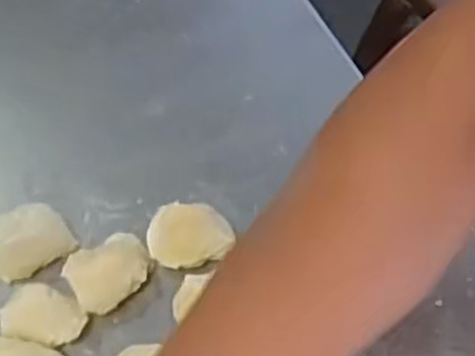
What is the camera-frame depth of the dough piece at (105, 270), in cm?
48.5
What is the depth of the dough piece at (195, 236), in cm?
49.7
